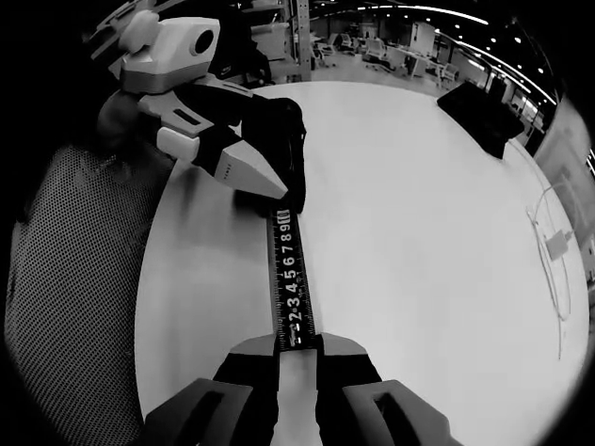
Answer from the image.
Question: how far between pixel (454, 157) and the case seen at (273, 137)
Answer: 10.1 inches

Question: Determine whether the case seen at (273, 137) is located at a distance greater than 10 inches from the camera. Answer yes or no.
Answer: No

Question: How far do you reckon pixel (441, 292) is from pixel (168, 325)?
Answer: 9.0 inches

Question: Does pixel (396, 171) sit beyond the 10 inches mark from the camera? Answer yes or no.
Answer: No

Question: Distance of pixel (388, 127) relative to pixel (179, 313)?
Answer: 13.3 inches

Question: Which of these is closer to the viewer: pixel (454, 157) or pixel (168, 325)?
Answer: Pixel (168, 325)

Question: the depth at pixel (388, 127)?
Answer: 9.8 inches

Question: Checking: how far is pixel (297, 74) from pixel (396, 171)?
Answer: 43.1 inches

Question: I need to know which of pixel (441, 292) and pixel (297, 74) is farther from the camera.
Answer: Pixel (297, 74)

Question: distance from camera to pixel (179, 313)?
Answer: 5.2 inches

